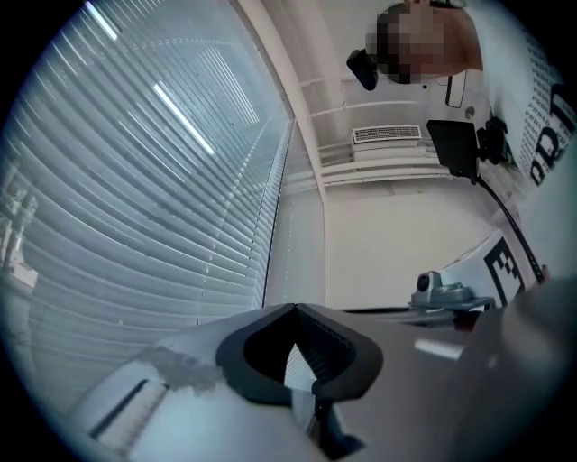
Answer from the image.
closer: point (x=259, y=120) or point (x=397, y=293): point (x=259, y=120)
point (x=373, y=130) distance to camera: 147 cm
depth at point (x=250, y=136): 39 cm
closest between point (x=194, y=183) and point (x=402, y=219): point (x=194, y=183)
distance from camera to point (x=329, y=283): 166 cm
